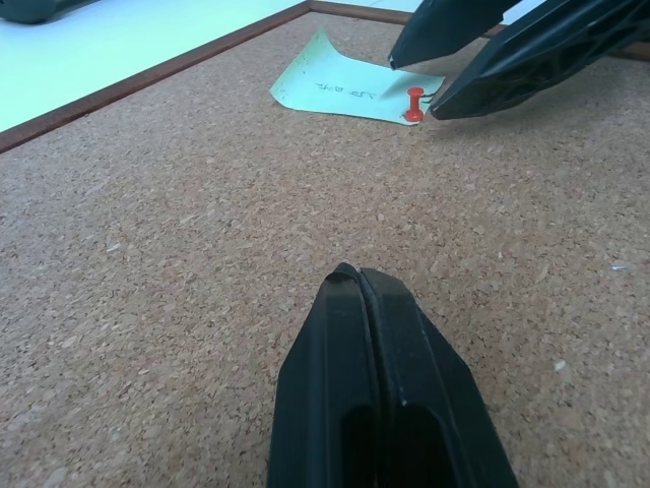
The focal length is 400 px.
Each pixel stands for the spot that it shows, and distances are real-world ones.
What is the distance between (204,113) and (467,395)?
0.600 feet

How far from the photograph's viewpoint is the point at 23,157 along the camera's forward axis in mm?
185

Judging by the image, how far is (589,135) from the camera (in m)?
0.155

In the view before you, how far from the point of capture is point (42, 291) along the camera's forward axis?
0.405 ft

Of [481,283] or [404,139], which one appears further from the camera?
[404,139]

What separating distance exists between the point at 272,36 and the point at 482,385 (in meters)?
0.264

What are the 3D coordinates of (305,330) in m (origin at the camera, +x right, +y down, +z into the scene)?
(-0.004, 0.016, 0.079)

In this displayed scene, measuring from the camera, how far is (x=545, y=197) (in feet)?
0.436

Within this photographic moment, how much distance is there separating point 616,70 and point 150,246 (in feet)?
0.736

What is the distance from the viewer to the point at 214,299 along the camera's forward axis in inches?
4.53

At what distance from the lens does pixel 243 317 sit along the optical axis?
110 millimetres

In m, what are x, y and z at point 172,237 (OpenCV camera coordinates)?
(-0.052, -0.004, 0.135)

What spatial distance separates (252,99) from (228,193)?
0.258 feet

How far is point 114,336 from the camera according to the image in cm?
10.9

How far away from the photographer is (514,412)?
0.087 meters

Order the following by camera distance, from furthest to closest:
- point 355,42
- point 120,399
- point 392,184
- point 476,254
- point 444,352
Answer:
point 355,42, point 392,184, point 476,254, point 120,399, point 444,352

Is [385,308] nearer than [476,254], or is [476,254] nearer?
[385,308]

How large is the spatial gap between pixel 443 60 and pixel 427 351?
0.648 feet

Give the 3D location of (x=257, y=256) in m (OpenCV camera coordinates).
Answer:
(-0.021, 0.002, 0.125)

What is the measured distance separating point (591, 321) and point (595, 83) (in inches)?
5.53

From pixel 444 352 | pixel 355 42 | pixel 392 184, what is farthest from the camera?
pixel 355 42

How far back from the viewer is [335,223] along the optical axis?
5.24 inches
